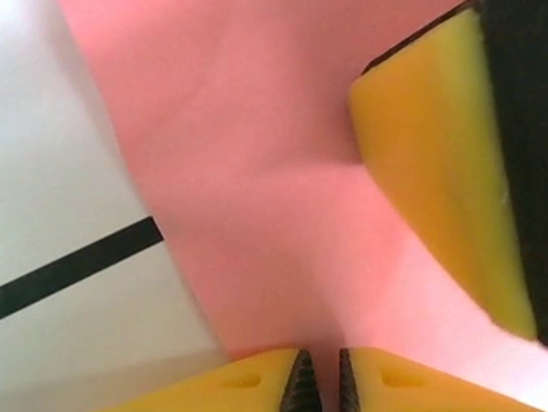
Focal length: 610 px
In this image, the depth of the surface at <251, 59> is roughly 8.8 cm.
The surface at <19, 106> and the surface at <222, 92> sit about 2.7 cm from each other.
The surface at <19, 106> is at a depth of 8.0 cm.
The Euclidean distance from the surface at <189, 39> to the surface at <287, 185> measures 2.5 cm.
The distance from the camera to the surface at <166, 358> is 8.9 cm.
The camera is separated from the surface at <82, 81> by 8.2 cm.
